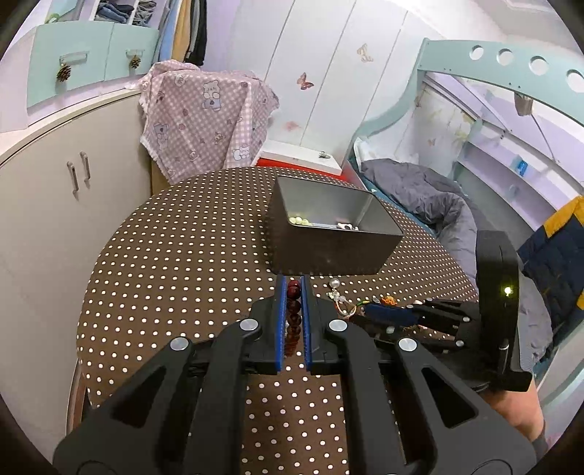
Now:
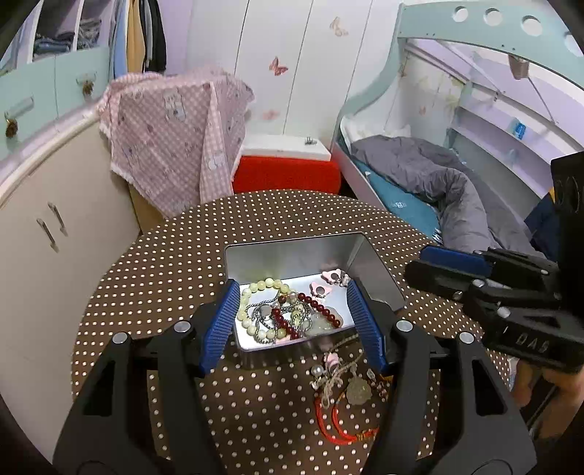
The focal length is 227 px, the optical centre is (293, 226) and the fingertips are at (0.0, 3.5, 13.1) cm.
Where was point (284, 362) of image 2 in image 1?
[307, 272]
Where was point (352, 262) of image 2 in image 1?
[361, 219]
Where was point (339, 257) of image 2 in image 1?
[350, 215]
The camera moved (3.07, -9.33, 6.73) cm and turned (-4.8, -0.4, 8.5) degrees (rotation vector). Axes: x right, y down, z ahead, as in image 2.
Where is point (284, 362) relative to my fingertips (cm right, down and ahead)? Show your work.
Match in image 1: (307, 272)
Lens distortion: too large to triangulate
Depth by eye ≈ 17.1 cm
Right of the camera ≈ -0.8 cm
Down from the camera ≈ 11.8 cm
From the fingertips = (right, down, depth) - fingertips = (-0.8, 11.8, 17.1) - (0.0, 3.5, 13.1) = (-0.8, 8.3, 4.0) cm
Would closing now pinch that exact spot? no
